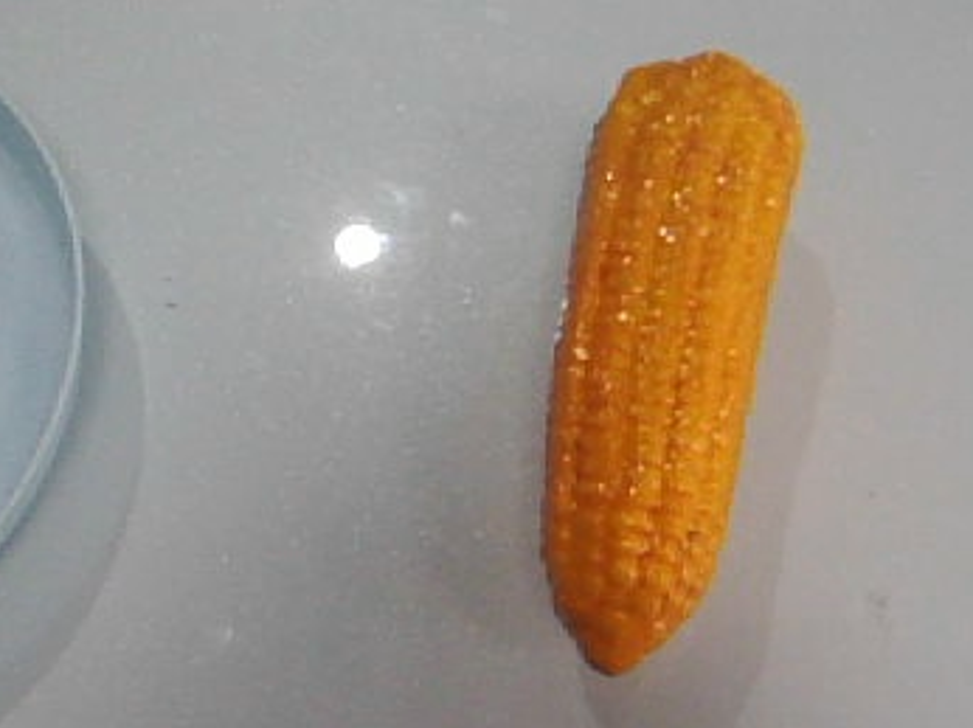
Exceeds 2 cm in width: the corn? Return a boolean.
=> True
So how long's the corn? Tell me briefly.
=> It measures roughly 13.4 cm.
